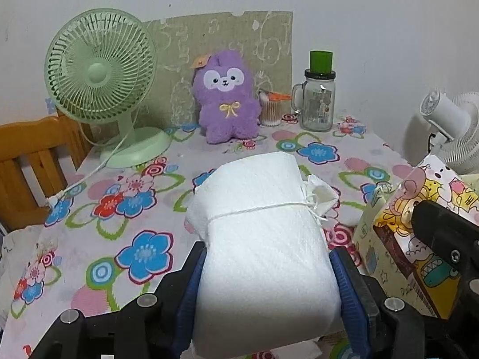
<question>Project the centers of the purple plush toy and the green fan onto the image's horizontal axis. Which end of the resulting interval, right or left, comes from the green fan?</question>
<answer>Left</answer>
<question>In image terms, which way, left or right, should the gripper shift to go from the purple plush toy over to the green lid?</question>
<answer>Right</answer>
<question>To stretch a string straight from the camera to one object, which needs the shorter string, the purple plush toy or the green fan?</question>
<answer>The green fan</answer>
